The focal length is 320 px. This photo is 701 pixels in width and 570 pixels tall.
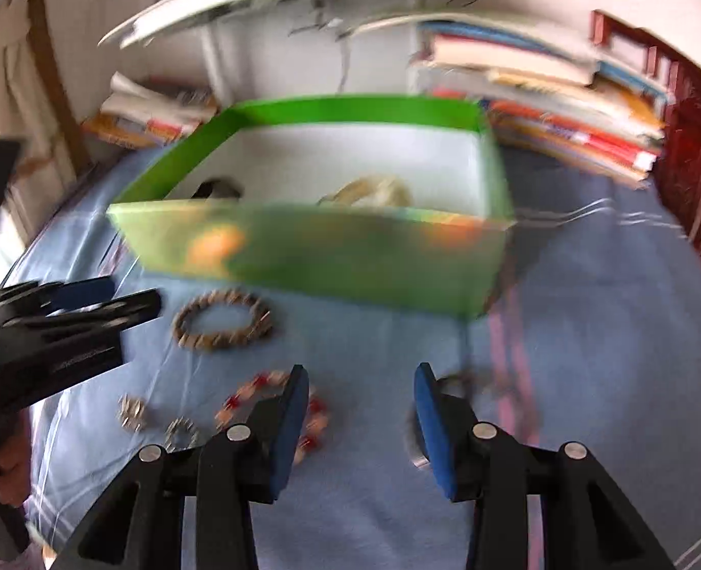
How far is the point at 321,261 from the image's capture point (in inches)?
6.90

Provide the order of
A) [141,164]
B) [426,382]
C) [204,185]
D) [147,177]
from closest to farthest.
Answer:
[426,382]
[147,177]
[204,185]
[141,164]

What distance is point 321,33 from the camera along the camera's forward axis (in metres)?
0.43

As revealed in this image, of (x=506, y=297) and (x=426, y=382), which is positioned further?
(x=506, y=297)

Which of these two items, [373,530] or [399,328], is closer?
[373,530]

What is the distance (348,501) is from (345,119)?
12.99 inches

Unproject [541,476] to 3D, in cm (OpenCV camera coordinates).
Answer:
(4.7, 4.8, 5.7)

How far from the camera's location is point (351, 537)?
0.11 metres

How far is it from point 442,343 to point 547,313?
0.08 metres

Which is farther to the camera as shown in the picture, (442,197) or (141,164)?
(141,164)

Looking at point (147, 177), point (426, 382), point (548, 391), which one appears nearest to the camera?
point (426, 382)

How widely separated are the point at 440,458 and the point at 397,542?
0.08 meters

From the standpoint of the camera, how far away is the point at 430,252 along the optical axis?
0.15m

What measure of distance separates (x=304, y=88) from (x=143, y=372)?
556 mm

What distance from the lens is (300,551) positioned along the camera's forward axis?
10.5 cm

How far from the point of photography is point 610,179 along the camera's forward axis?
0.26 meters

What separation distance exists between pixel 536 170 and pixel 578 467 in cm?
31.2

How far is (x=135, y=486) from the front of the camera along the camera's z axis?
0.157 feet

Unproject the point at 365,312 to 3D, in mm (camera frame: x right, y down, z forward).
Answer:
(9, 17, 195)

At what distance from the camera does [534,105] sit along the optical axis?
25.2 cm

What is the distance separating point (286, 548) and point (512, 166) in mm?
366

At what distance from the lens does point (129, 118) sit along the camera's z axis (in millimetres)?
411

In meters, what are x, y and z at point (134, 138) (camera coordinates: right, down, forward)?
(-0.420, -0.284, 0.452)
